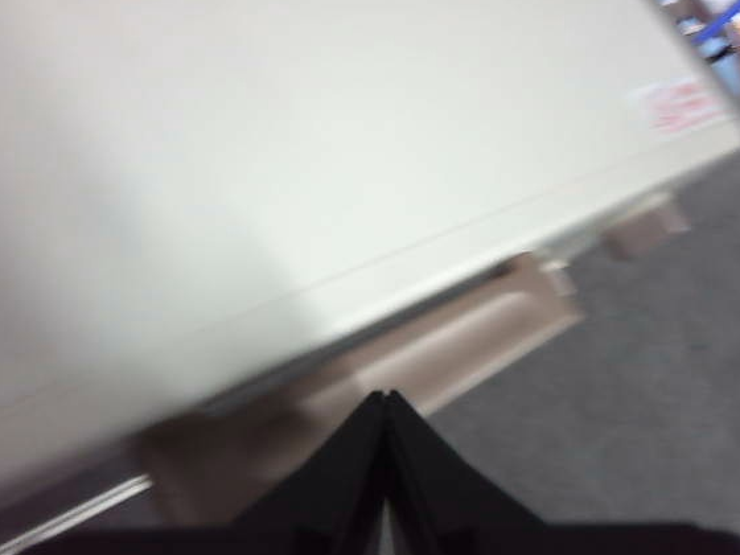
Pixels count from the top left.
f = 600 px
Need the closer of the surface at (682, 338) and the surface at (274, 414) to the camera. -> surface at (274, 414)
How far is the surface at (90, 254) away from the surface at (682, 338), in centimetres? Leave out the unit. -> 49.9
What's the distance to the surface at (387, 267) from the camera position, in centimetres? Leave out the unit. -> 16.3
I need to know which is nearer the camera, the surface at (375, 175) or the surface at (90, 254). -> surface at (90, 254)
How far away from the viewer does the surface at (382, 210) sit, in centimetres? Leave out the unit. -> 17.1
